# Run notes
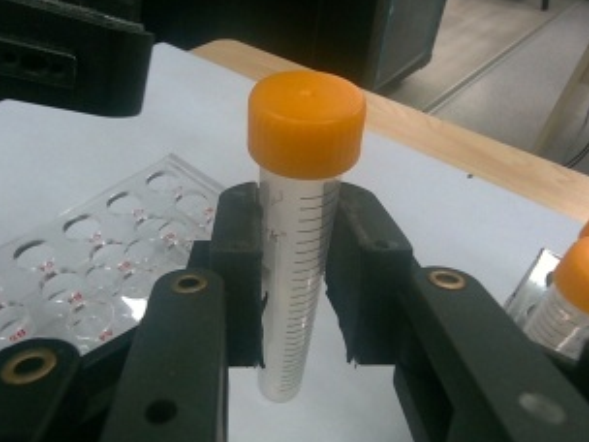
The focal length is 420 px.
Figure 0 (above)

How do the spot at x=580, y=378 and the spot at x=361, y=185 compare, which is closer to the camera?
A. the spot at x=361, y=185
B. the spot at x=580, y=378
B
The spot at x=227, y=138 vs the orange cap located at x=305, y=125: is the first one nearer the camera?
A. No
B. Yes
A
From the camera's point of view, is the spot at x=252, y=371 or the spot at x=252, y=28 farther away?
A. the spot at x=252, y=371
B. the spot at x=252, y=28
B
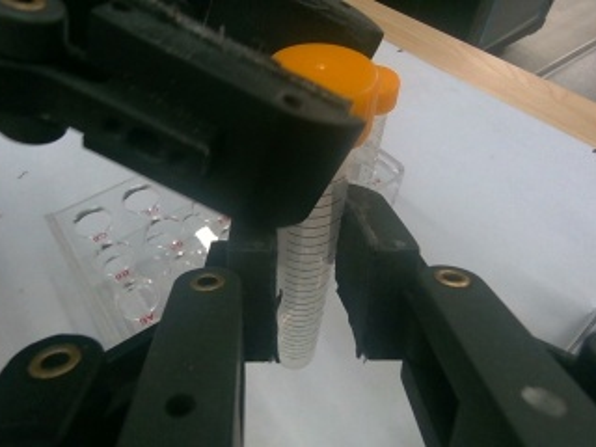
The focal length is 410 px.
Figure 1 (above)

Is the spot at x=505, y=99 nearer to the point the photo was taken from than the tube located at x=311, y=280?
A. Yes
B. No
B
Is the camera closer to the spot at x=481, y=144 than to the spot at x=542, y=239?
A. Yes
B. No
B
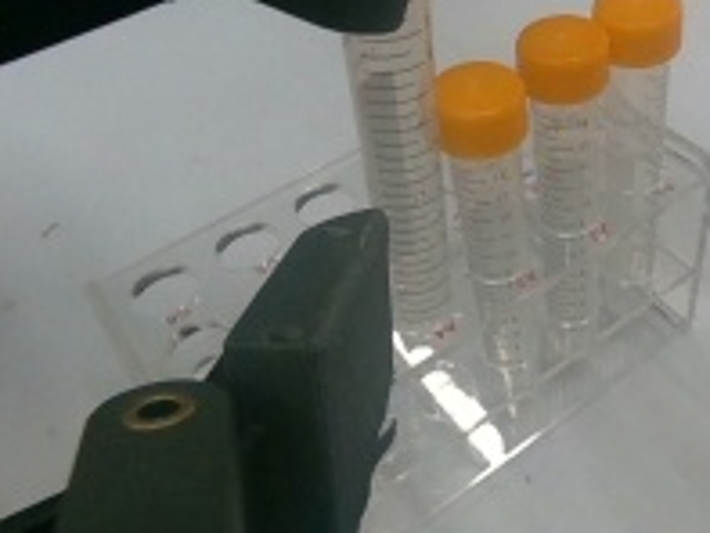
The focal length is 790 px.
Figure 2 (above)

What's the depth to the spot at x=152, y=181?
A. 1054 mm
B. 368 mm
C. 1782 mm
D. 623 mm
B
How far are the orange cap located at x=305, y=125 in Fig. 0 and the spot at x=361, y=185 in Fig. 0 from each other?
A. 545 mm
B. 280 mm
B
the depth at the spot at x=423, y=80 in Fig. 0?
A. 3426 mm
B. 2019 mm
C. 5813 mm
B
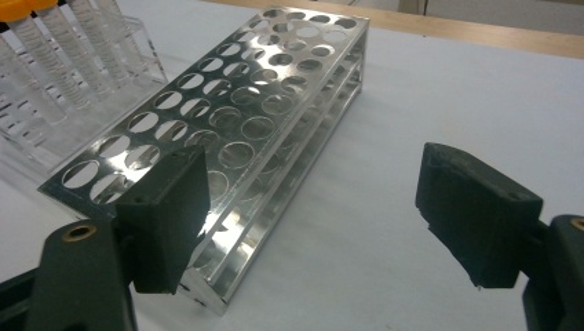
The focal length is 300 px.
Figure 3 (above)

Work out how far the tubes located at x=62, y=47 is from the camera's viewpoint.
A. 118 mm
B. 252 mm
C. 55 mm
B
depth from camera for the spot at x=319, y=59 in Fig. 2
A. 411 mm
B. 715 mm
A
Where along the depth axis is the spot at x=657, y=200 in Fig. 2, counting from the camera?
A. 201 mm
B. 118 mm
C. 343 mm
A
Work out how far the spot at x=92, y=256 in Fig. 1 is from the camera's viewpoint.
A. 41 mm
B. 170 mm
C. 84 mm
B
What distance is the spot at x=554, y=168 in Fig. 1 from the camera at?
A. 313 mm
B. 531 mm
A
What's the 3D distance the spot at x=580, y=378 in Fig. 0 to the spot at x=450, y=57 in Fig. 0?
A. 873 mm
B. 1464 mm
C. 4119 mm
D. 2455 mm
D
